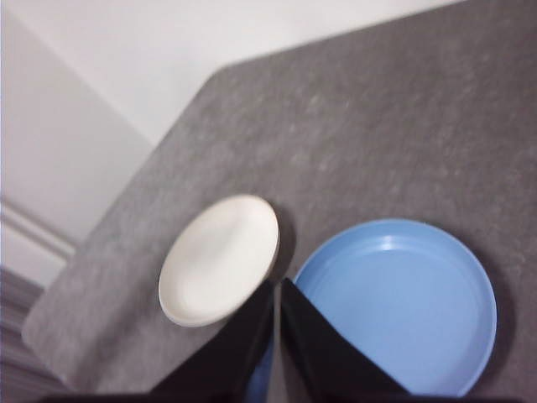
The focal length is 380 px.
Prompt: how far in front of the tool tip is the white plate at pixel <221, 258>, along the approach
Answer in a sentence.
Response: The approach depth from the fingertips to the white plate at pixel <221, 258> is about 37.1 centimetres.

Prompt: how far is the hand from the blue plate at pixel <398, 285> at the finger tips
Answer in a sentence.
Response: The gap between the jaw tips and the blue plate at pixel <398, 285> is about 28.6 centimetres.

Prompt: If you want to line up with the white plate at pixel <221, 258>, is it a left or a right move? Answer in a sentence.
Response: For alignment with the white plate at pixel <221, 258>, the direction of travel is left.

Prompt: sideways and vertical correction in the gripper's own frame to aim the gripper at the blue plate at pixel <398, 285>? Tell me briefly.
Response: The gripper should go 12.1 centimetres right and 14.3 centimetres down.

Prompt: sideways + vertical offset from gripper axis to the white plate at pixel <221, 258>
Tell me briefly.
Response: Go 7.8 centimetres left and 20.1 centimetres down.

